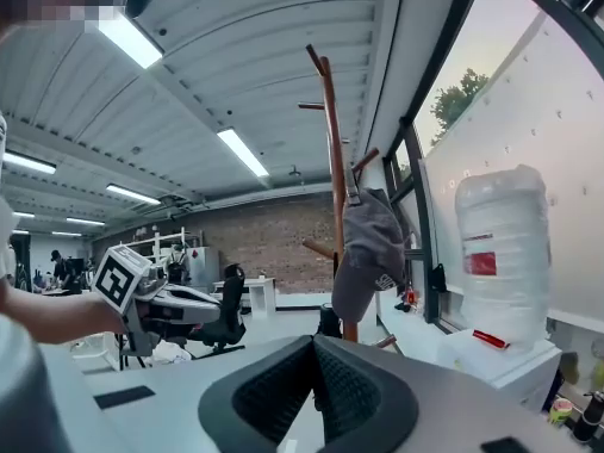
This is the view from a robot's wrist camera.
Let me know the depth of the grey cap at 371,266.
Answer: 29.1 cm
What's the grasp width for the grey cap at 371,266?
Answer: 9.9 cm
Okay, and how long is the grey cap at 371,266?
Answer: 24.6 cm
